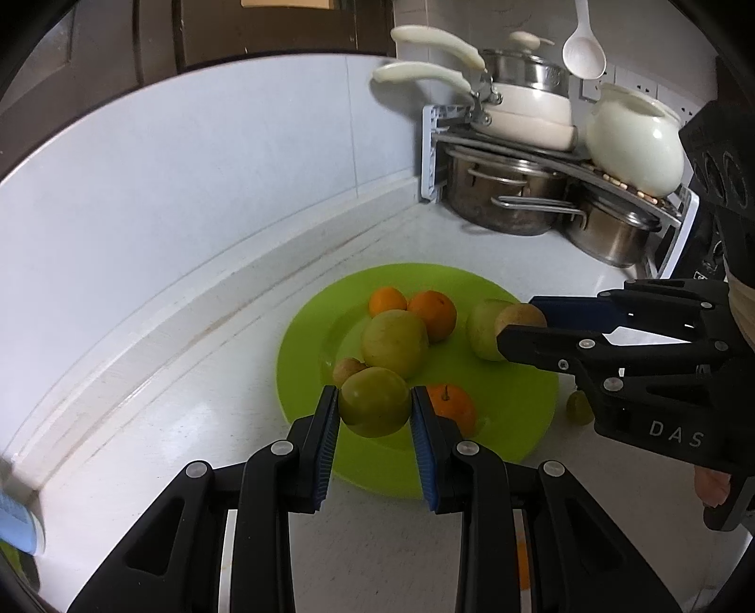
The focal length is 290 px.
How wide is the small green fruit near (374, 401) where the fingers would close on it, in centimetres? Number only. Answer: 2.7
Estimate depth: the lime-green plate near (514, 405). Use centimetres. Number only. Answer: 18.5
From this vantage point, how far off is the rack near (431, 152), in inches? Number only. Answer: 15.0
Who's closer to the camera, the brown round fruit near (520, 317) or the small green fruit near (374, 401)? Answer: small green fruit
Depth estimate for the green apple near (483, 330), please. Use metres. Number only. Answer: 0.200
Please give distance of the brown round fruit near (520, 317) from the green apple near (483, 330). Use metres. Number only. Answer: 0.060
